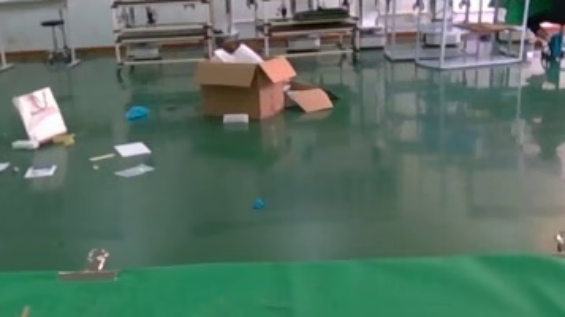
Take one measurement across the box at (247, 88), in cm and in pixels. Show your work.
Real size ≈ 57.0 cm
Opposite edges: (202, 91), (282, 87)
Size in pixels = sqrt((282 - 202)^2 + (91 - 87)^2) = 80 px
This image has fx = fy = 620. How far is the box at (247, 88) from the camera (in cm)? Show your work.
Distance = focal length * real size / size in pixels = 620 * 57.0 / 80 = 441.8 cm
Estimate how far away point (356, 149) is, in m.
3.946
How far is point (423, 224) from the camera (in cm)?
292.2
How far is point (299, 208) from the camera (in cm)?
312.1
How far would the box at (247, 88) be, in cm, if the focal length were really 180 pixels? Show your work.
Distance = focal length * real size / size in pixels = 180 * 57.0 / 80 = 128.2 cm
